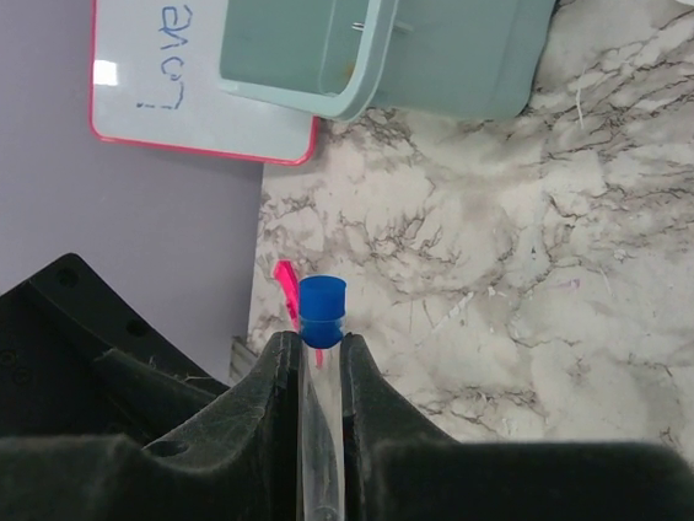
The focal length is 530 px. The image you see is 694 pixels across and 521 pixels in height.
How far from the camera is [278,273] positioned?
2.249 ft

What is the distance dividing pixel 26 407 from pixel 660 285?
29.6 cm

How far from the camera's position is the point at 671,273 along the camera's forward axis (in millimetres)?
276

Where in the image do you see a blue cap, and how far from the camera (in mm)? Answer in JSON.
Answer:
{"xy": [322, 301], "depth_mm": 137}

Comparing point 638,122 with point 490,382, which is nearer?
point 638,122

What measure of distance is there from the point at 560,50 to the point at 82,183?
62.9cm

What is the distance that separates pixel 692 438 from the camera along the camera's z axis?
0.26m

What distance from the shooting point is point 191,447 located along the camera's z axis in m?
0.07

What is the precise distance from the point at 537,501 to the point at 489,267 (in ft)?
1.21

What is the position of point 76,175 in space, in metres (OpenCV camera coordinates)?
(-0.368, -0.116, 0.722)

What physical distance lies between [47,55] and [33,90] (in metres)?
0.05

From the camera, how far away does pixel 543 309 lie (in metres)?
0.34

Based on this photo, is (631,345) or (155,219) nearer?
(631,345)

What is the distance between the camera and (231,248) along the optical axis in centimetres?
83.5

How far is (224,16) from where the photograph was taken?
0.49m

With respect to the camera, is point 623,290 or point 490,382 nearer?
point 623,290

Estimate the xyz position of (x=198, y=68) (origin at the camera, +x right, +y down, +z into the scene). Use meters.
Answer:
(-0.173, -0.224, 0.623)

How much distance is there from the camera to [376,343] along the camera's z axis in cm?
50.9
